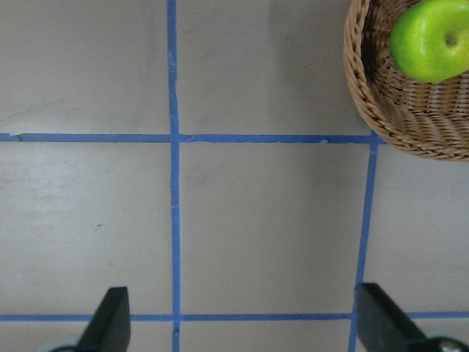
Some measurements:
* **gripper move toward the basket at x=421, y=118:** right: 8.6 inches, up: 2.9 inches, forward: 10.5 inches
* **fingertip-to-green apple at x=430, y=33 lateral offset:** right: 7.3 inches
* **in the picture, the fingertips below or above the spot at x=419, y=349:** above
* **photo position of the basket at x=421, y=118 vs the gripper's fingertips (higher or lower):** higher
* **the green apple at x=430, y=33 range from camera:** 13.3 inches
